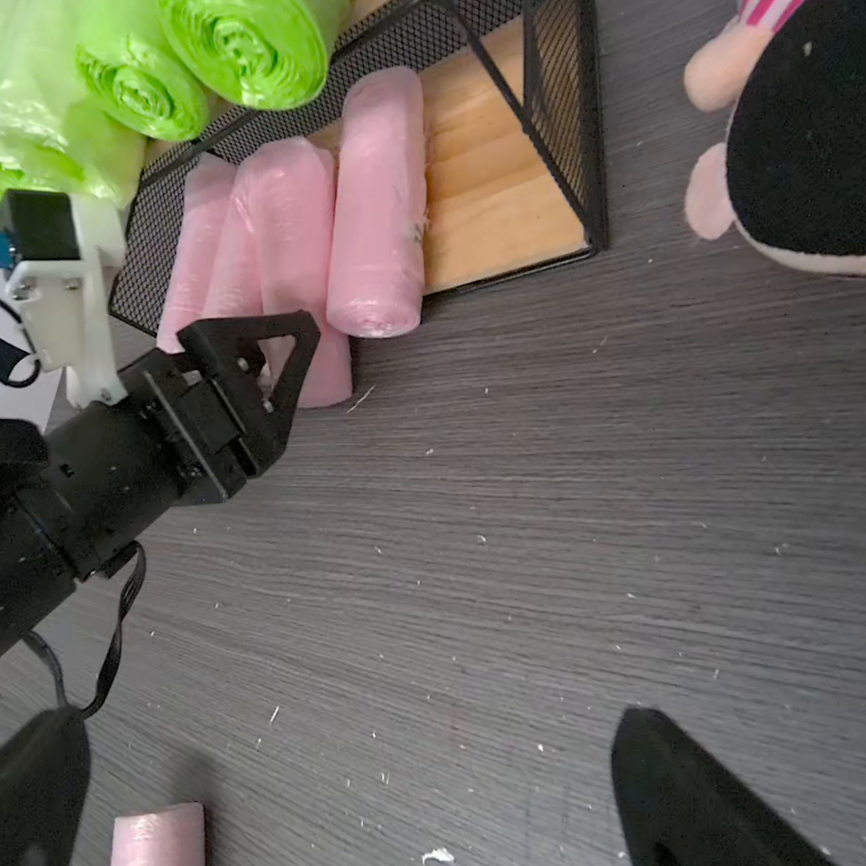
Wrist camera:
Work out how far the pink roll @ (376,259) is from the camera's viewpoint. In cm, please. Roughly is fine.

31 centimeters or so.

